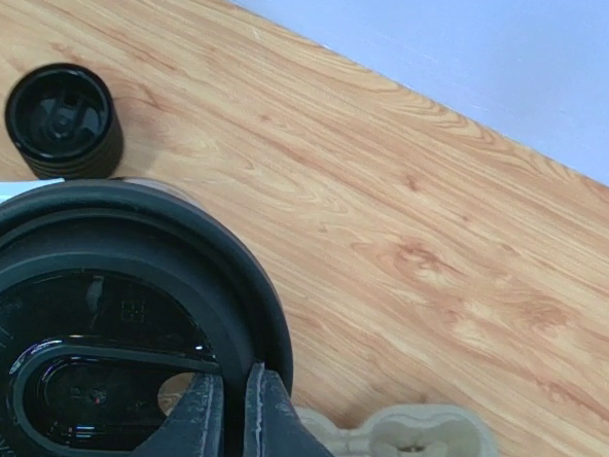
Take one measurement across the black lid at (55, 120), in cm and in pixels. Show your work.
Real size ≈ 9.2 cm
Opposite edges: (5, 120), (117, 120)
Size in the image = 117 − 5 = 112 px
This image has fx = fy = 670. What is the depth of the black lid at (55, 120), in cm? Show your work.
Depth = focal length × real size / size in the image = 670 × 9.2 / 112 = 55.0 cm
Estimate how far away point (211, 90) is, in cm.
63.4
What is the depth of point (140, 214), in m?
0.146
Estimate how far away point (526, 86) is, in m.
0.554
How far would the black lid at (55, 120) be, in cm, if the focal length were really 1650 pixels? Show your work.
Depth = focal length × real size / size in the image = 1650 × 9.2 / 112 = 135.5 cm
